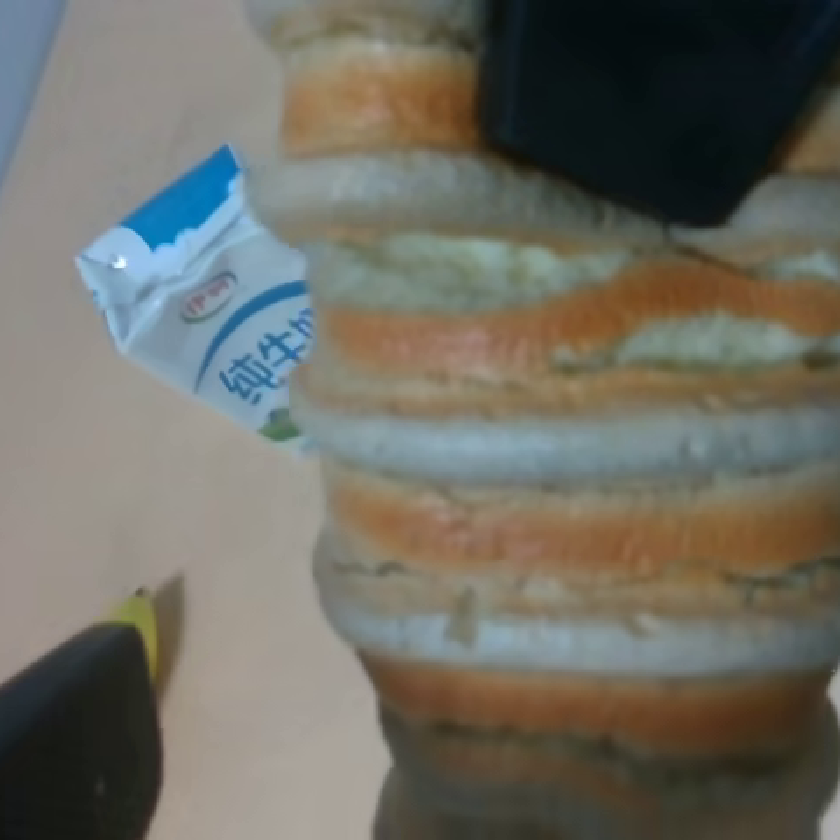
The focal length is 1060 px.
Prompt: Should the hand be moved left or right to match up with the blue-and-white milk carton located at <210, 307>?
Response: left

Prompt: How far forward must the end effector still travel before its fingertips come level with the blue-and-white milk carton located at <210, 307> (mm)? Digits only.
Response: 232

